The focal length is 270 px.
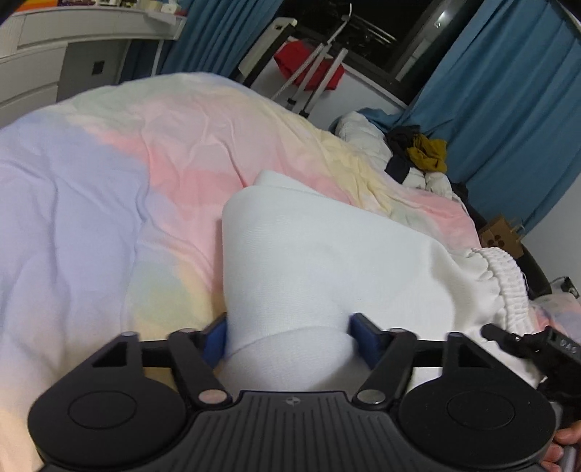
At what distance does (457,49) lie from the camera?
1008 mm

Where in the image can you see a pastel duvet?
[109,203]

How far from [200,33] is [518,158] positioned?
2.29 meters

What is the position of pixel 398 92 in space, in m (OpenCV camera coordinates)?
(0.693, -1.068, 1.484)

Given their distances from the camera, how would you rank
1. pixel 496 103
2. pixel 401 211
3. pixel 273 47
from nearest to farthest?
1. pixel 401 211
2. pixel 273 47
3. pixel 496 103

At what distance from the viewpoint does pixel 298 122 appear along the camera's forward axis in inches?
21.67

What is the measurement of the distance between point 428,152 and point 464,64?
702 millimetres

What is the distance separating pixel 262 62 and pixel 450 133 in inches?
48.00

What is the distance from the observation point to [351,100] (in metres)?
1.50

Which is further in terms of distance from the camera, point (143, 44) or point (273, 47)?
point (143, 44)

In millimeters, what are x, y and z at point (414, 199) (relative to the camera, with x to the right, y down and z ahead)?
(302, -134, 628)

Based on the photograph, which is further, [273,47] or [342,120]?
[342,120]

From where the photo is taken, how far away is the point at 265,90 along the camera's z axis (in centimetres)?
150.6

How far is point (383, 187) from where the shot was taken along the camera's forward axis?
58.5 centimetres

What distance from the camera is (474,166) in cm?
147.6

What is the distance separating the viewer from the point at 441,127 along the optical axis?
4.535 feet

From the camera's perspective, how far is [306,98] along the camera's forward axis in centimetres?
140.8

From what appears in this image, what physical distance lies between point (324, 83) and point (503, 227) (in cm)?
140.6
